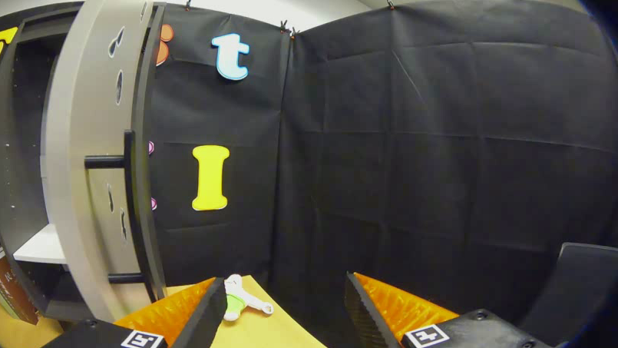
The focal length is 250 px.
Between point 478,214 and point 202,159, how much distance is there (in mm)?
1164

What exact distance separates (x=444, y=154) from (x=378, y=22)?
689 mm

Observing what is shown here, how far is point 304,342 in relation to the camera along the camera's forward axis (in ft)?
1.981

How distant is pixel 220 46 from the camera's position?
1076mm

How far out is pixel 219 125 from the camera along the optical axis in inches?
45.62

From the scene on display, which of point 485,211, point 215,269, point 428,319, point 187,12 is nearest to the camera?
point 428,319

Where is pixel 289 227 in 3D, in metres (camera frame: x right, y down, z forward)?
(-0.112, 0.358, 1.428)

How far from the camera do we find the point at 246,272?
1370 mm

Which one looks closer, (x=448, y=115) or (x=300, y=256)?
(x=448, y=115)

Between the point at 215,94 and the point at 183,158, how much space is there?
0.394 metres

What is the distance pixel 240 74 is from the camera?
3.886ft

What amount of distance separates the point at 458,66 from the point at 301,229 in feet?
3.809

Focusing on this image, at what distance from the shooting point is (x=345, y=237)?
108.5cm

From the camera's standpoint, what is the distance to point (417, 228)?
2.671 ft

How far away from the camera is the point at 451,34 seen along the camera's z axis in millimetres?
652

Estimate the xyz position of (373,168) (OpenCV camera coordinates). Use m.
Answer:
(0.254, -0.024, 0.968)

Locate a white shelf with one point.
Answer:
(43,245)
